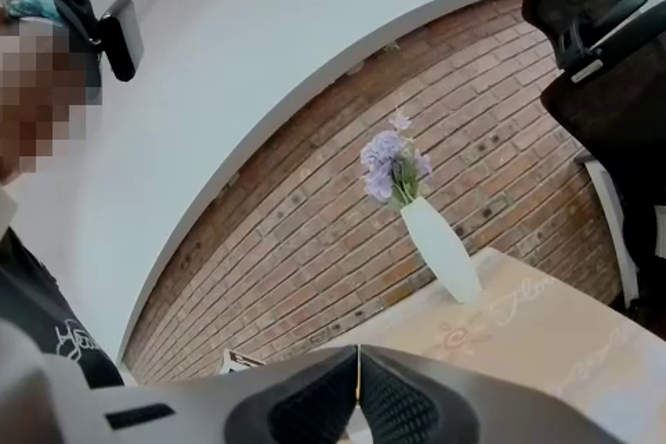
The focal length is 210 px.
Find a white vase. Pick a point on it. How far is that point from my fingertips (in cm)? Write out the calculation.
Where the fingertips would meet: at (344, 342), depth ~ 10.7 cm
White vase: at (435, 241), depth ~ 34.4 cm
Forward = object depth - fingertip depth = 34.4 - 10.7 = 23.7 cm
Right of the fingertips ~ 14.1 cm
Down from the fingertips ~ -5.8 cm
Straight-line distance = sqrt(forward**2 + right**2 + down**2) = sqrt(23.7**2 + 14.1**2 + (-5.8)**2) = 28.2 cm
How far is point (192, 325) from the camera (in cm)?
96.7
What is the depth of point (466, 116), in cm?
57.7
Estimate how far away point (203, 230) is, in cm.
83.4
